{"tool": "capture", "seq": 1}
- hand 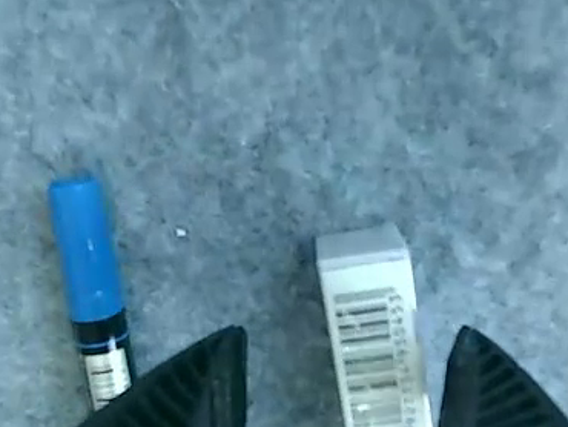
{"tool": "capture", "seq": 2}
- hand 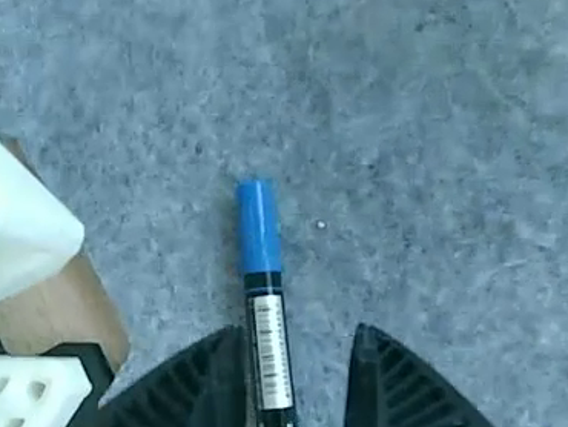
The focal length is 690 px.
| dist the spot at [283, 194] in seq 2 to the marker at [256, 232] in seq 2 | 1.6cm |
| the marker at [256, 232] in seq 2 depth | 18.1cm |
